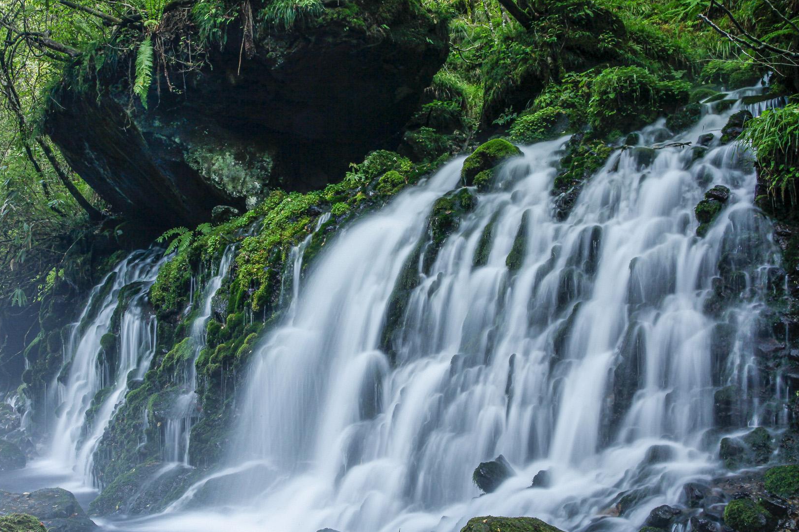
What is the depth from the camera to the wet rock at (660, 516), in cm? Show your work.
Edge pixels: (649, 514), (680, 514)
Real span parallel to the image plane ≈ 21.0 cm
Span in pixels = 680 - 649 = 31 px
Focal length ≈ 650 px
Depth = focal length * real span / span in pixels = 650 * 21.0 / 31 = 440.3 cm
